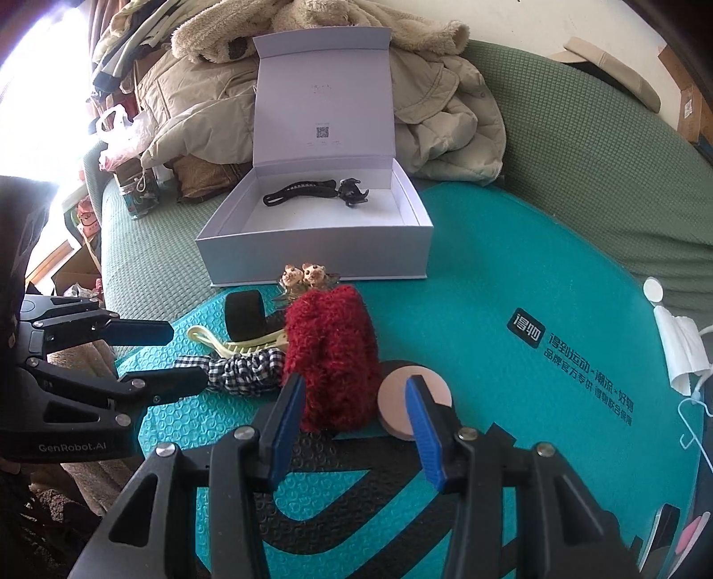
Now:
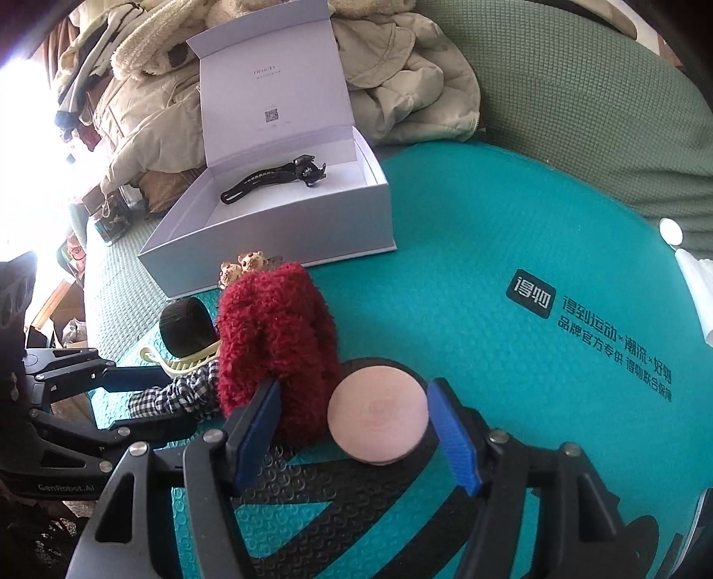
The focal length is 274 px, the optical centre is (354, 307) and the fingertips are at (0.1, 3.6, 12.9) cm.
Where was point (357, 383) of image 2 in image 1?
[395, 381]
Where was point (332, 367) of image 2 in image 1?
[376, 369]
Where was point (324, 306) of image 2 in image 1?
[370, 321]
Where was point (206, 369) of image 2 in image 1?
[266, 356]
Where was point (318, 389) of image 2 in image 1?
[365, 387]
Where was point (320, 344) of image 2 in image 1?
[368, 352]
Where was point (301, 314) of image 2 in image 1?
[357, 329]
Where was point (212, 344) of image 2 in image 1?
[269, 334]
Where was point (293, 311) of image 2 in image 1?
[351, 326]
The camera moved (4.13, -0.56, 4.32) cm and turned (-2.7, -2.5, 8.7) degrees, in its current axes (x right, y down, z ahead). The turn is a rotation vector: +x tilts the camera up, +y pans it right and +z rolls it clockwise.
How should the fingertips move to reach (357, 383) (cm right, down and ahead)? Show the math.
Match in image 1: (395, 381)
Lens distortion: small
Corrected for the turn = (395, 381) rotated by (2.7, 2.5, -8.7) degrees = (417, 360)
Parallax in x = 417 − 357 = 60 px
Pixels from centre = 417 − 354 = 63 px
Depth = (focal length × move right − pixels from centre × move ahead) / parallax = (274 × 4.13 − 63 × 4.32) / 60 = (1131.62 − 272.16) / 60 = 859.46 / 60 = 14.3 cm
Right of the camera = (x − centre x) × depth / focal length = (357 − 354) × 14.3 / 274 = 0.2 cm
Down from the camera = (y − centre y) × depth / focal length = (383 − 307) × 14.3 / 274 = 4.0 cm
Offset = (right, down, depth) − fingertips = (0.2, 4.0, 14.3) − (0.1, 3.6, 12.9) = (0.1, 0.4, 1.4) cm
Between the fingers? maybe
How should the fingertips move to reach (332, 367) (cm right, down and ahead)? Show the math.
Match in image 1: (376, 369)
Lens distortion: small
Corrected for the turn = (376, 369) rotated by (2.7, 2.5, -8.7) degrees = (396, 351)
Parallax in x = 396 − 332 = 64 px
Pixels from centre = 396 − 354 = 42 px
Depth = (focal length × move right − pixels from centre × move ahead) / parallax = (274 × 4.13 − 42 × 4.32) / 64 = (1131.62 − 181.44) / 64 = 950.18 / 64 = 14.8 cm
Right of the camera = (x − centre x) × depth / focal length = (332 − 354) × 14.8 / 274 = -1.2 cm
Down from the camera = (y − centre y) × depth / focal length = (367 − 307) × 14.8 / 274 = 3.2 cm
Offset = (right, down, depth) − fingertips = (-1.2, 3.2, 14.8) − (0.1, 3.6, 12.9) = (-1.3, -0.4, 1.9) cm
Between the fingers? no
